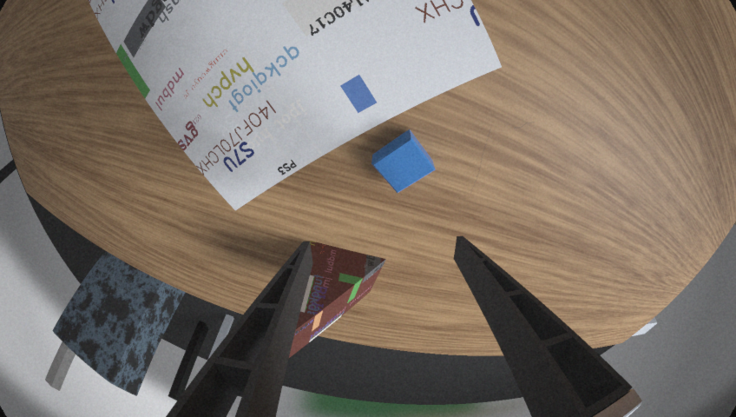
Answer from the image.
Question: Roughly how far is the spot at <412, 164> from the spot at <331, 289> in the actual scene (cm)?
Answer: 10.0 centimeters

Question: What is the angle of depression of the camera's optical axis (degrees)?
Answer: 53°

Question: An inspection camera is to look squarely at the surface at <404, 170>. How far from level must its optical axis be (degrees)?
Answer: 90°

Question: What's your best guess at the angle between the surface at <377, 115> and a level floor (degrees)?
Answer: 0°

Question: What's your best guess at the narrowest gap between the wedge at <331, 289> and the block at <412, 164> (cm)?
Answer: 7.2 centimeters

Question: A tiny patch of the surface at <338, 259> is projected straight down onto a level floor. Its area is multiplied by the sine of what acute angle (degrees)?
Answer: 0°

